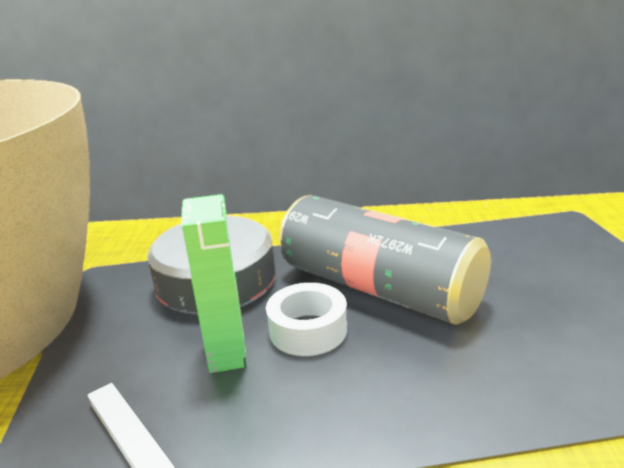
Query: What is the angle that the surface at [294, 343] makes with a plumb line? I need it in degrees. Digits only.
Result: 0
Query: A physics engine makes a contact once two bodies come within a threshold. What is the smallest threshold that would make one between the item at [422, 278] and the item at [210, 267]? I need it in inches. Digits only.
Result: 2.4
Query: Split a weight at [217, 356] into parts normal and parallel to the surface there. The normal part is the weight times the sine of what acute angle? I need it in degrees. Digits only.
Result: 0
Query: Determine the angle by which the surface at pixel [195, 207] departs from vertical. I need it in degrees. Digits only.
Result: 90
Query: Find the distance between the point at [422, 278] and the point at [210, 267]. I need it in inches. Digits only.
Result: 4.8
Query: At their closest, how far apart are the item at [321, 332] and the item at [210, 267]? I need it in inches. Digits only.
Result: 0.6
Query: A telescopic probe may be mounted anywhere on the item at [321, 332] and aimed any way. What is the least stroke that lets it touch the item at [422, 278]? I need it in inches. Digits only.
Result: 0.6
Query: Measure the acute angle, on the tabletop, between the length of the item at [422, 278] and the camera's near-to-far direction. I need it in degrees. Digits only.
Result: 50
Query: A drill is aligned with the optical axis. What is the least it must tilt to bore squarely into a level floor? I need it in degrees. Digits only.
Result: 63
